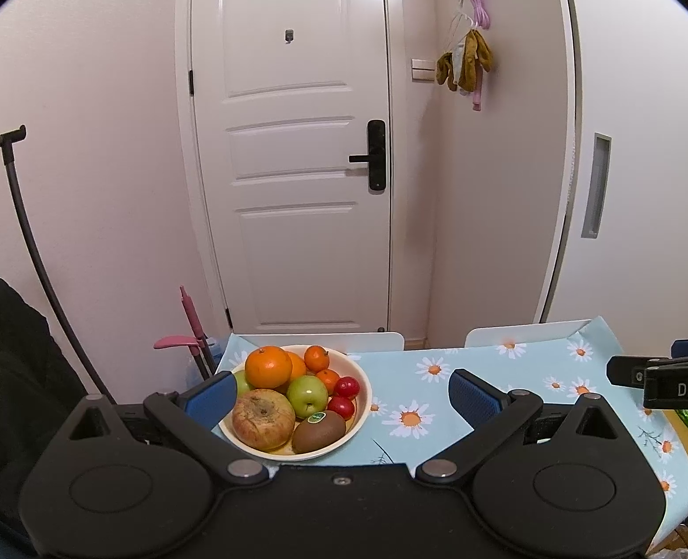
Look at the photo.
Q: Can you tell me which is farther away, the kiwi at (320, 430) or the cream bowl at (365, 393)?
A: The cream bowl.
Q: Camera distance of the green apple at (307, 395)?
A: 14.8 inches.
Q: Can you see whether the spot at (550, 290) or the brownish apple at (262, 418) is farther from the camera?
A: The spot at (550, 290).
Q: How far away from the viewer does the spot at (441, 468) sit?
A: 2.3 inches.
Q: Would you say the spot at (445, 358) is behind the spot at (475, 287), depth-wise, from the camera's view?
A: No.
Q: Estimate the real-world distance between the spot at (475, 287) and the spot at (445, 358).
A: 19.6 inches.
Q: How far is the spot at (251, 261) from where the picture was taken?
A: 55.5 inches.
